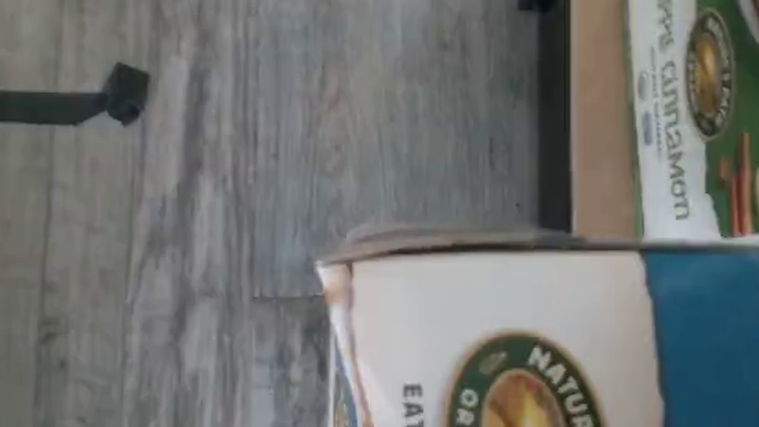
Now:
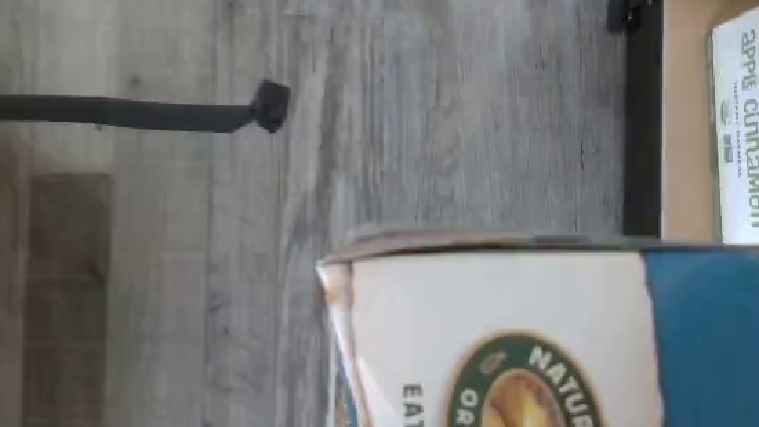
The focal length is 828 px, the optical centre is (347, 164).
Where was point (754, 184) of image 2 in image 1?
[675, 167]
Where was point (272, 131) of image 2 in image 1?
[126, 124]
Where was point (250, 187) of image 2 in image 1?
[97, 189]
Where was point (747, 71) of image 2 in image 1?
[663, 28]
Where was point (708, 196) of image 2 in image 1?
[628, 190]
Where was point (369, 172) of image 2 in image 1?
[240, 171]
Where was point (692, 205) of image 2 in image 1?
[608, 200]
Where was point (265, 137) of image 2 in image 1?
[118, 130]
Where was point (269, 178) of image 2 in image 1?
[121, 179]
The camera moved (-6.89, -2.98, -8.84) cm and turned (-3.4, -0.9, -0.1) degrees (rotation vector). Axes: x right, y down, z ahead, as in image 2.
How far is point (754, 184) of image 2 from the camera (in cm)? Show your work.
Match in image 1: (675, 167)
Lens distortion: small
Without the rotation = (675, 167) rotated by (3.4, 0.9, 0.1) degrees = (691, 118)
Parallax in y = 118 - 184 = -66 px
Pixels from centre = 118 - 164 = -46 px
Depth = (focal length × move down - pixels from centre × move ahead) / parallax = (828 × (-2.98) - (-46) × (-8.84)) / (-66) = (-2467.44 - 406.64) / (-66) = -2874.08 / (-66) = 43.5 cm
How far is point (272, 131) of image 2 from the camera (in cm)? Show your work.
Match in image 1: (126, 124)
Lens distortion: small
Without the rotation = (126, 124) rotated by (3.4, 0.9, 0.1) degrees = (139, 74)
Parallax in x = 139 - 272 = -133 px
Pixels from centre = 139 - 347 = -208 px
Depth = (focal length × move right - pixels from centre × move ahead) / parallax = (828 × (-6.89) - (-208) × (-8.84)) / (-133) = (-5704.92 - 1838.72) / (-133) = -7543.64 / (-133) = 56.7 cm
